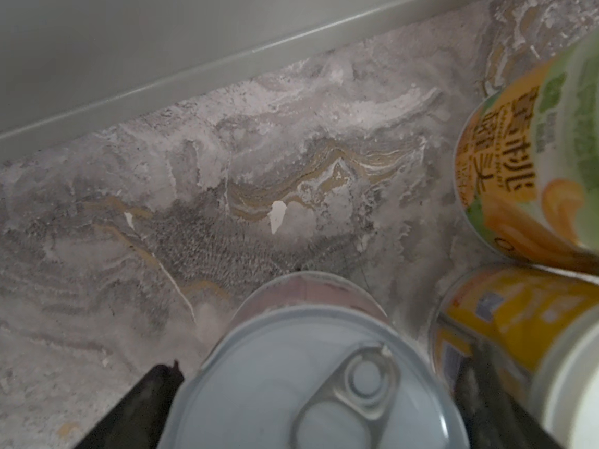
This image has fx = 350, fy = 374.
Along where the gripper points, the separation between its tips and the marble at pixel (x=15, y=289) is 5.1cm.
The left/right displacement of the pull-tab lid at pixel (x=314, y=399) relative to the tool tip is 0.1cm to the right.
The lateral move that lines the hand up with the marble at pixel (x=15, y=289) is 12.1cm to the left.
